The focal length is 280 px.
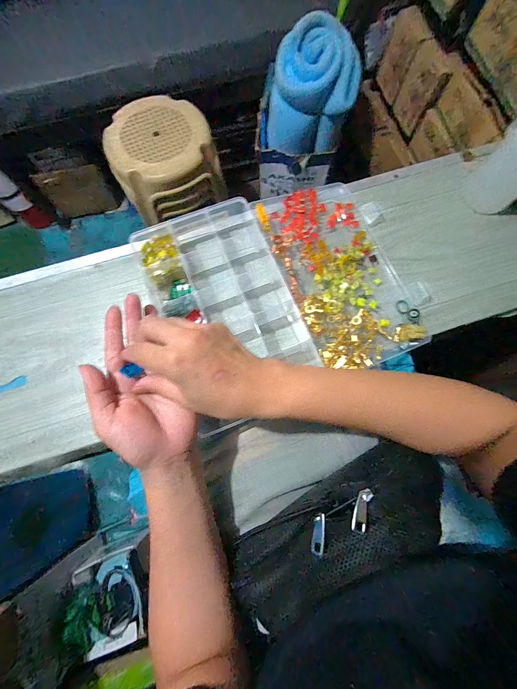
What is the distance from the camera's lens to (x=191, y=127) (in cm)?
82.5

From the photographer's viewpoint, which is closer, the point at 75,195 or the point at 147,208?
the point at 147,208

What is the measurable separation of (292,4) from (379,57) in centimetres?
34.9

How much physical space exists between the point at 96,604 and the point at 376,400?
1067 mm

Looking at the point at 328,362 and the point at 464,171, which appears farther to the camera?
the point at 464,171

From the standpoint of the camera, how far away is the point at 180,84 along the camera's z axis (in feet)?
3.588

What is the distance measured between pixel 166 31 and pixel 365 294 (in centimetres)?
130.5

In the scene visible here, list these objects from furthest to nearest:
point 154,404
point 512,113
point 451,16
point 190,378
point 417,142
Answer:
point 417,142 → point 451,16 → point 512,113 → point 154,404 → point 190,378

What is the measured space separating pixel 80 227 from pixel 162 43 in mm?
830

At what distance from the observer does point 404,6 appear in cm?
71.1

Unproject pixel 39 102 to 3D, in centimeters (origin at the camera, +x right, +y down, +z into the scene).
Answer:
(-83.5, -92.5, 105.9)

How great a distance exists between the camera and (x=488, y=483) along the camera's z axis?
0.769ft

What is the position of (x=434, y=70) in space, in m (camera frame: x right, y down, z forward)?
(0.437, -0.682, 0.690)

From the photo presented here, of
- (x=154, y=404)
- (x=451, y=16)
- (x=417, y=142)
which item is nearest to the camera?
(x=154, y=404)

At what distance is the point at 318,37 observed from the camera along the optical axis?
28.10 inches

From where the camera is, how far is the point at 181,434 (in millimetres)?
259

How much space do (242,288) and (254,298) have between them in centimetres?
2.4

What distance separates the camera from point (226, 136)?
1219 mm

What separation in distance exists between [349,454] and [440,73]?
0.926 metres

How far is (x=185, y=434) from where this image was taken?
0.263m

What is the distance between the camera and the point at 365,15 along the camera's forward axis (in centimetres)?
80.9

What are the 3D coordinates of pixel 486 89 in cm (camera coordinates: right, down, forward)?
(47.8, -53.4, 58.1)
